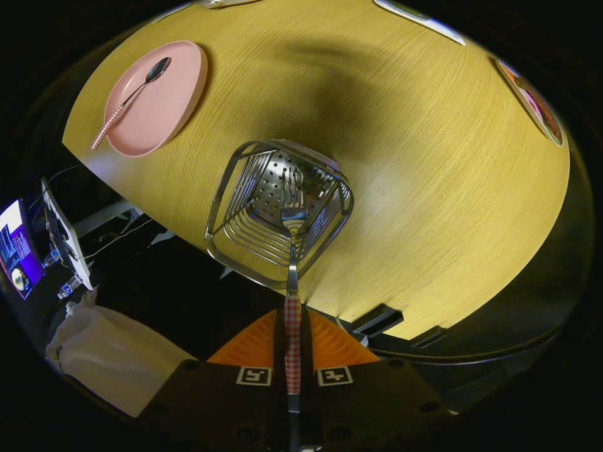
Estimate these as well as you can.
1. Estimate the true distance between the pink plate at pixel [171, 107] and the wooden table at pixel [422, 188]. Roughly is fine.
Roughly 0.31 m.
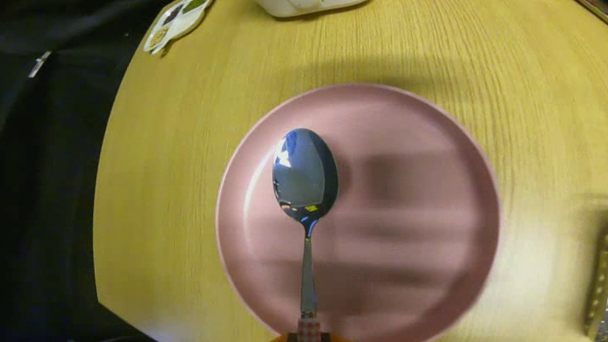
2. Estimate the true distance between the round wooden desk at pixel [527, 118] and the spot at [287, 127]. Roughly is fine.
Roughly 0.19 m.
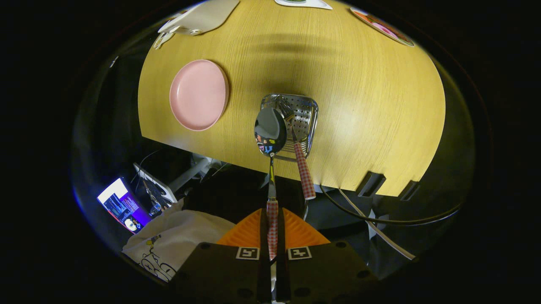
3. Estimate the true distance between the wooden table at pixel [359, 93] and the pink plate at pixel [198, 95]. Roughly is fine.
Roughly 0.36 m.
